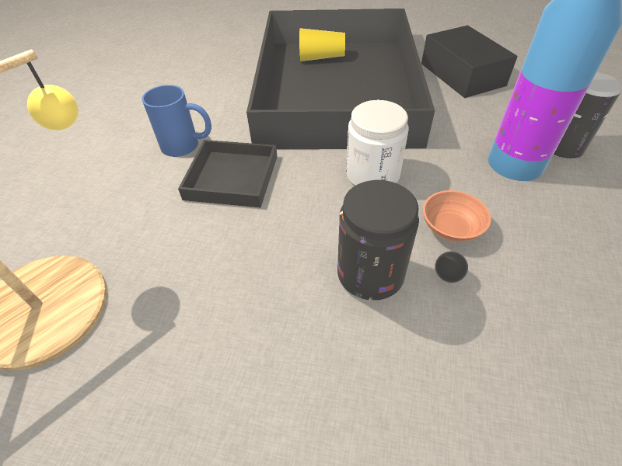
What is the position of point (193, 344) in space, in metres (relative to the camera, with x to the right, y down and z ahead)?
(-0.137, 0.131, 0.483)

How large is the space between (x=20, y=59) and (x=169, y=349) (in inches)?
12.77

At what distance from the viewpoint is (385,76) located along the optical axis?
862 mm

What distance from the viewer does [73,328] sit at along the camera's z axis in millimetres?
486

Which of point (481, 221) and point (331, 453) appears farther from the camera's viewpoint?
point (481, 221)

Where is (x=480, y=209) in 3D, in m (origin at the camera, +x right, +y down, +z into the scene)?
(0.239, -0.033, 0.581)

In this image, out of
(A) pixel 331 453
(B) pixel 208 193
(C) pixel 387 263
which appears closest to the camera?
(A) pixel 331 453

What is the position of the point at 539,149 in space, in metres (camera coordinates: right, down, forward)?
(0.334, -0.122, 0.602)

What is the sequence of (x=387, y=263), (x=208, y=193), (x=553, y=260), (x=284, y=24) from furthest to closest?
(x=284, y=24) > (x=208, y=193) > (x=553, y=260) > (x=387, y=263)

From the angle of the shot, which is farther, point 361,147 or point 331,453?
point 361,147

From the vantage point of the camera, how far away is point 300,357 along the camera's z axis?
1.539ft

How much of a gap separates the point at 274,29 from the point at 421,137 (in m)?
0.48

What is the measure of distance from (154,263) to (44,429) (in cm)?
22.0

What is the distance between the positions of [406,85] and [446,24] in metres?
0.32

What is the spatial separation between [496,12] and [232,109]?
757 millimetres

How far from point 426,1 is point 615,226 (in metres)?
0.83

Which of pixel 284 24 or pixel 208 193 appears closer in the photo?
pixel 208 193

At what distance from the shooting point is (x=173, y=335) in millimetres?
492

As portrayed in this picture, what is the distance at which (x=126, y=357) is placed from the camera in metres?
0.47

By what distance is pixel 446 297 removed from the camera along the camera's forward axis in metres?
0.52

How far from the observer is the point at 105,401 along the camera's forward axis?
443mm

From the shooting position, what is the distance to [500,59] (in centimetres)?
77.5

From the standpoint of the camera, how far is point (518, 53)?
3.014ft
